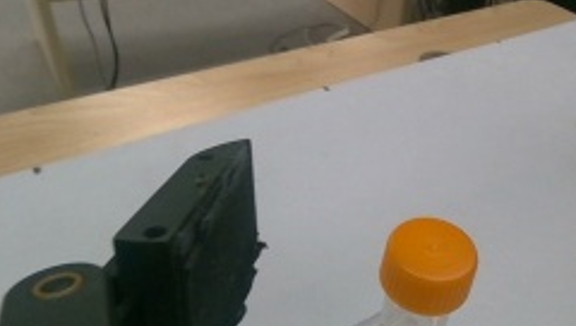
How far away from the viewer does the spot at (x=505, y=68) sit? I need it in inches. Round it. The depth is 17 inches.
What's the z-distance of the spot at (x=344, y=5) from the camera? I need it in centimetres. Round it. 222 centimetres, roughly.
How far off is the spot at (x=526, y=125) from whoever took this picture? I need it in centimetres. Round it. I'd say 37 centimetres.
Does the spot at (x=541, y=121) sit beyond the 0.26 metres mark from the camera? yep
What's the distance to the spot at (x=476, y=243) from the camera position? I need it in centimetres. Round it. Depth: 28 centimetres.
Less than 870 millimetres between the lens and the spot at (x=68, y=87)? nope
